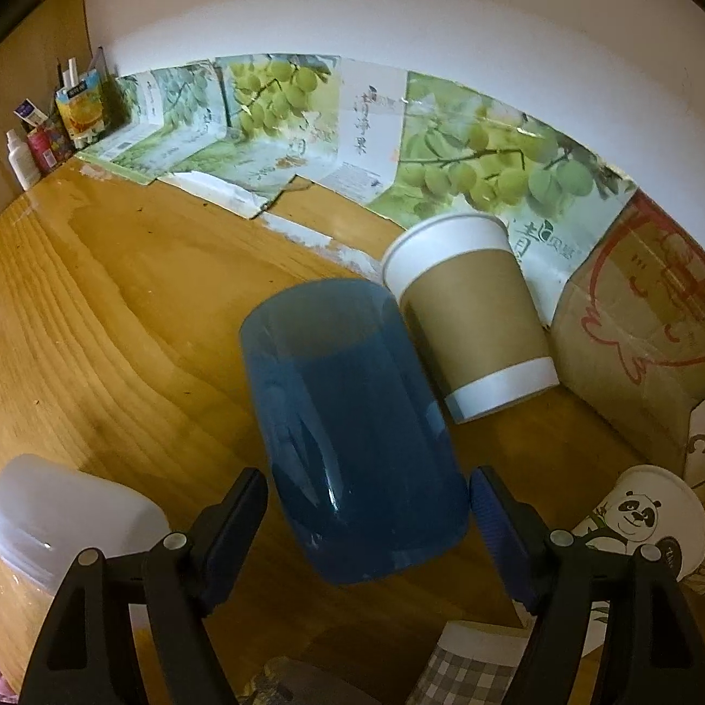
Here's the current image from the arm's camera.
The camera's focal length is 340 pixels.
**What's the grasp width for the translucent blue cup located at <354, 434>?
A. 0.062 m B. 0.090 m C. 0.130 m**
A.

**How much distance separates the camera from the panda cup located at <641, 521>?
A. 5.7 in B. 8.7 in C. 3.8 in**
C.

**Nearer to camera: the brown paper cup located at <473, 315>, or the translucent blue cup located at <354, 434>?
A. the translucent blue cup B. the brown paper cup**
A.

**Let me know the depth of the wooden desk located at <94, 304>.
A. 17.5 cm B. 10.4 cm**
A.

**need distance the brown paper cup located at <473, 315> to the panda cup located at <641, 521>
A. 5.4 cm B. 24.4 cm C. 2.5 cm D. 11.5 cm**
D.

